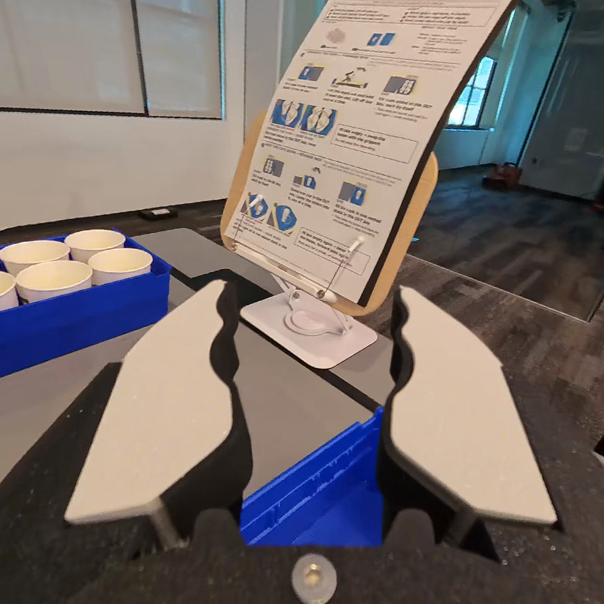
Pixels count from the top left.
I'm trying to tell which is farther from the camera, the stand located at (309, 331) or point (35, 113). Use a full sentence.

Of the stand located at (309, 331) and point (35, 113), the one with the larger depth is point (35, 113).

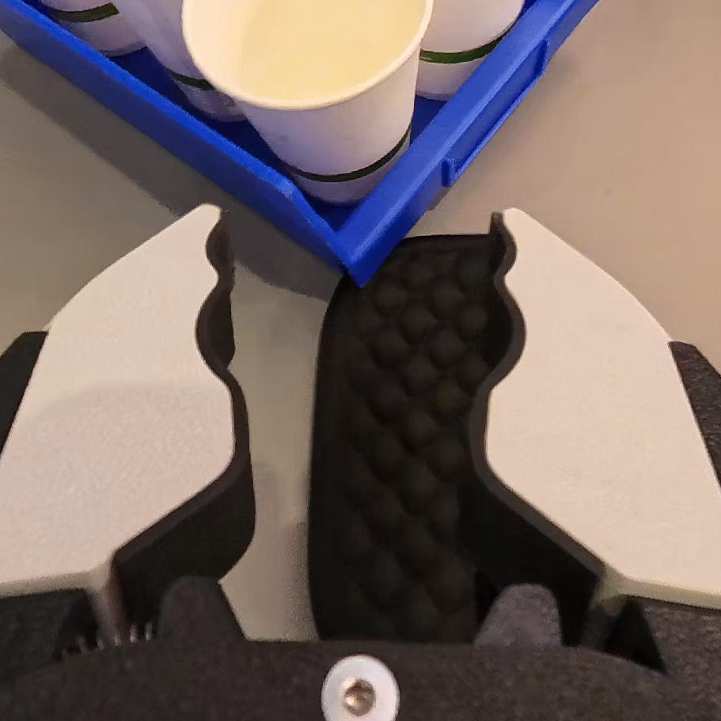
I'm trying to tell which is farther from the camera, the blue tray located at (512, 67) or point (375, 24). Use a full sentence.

Of the blue tray located at (512, 67) and point (375, 24), the one with the larger depth is the blue tray located at (512, 67).

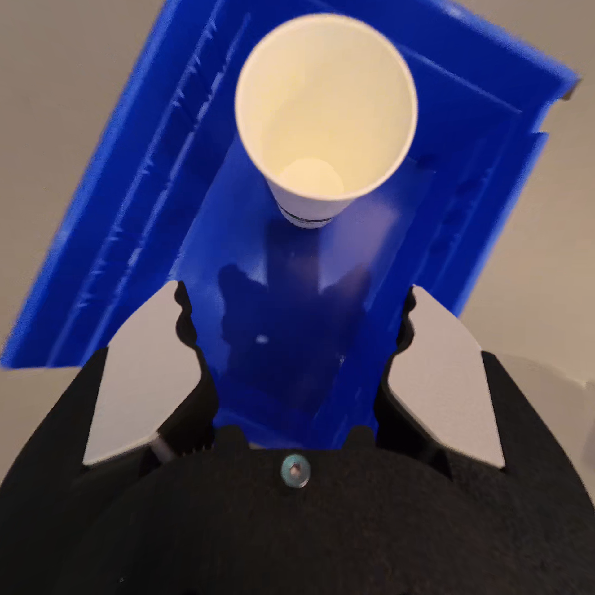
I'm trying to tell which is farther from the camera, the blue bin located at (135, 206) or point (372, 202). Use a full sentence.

Of the blue bin located at (135, 206) and point (372, 202), the one with the larger depth is point (372, 202).

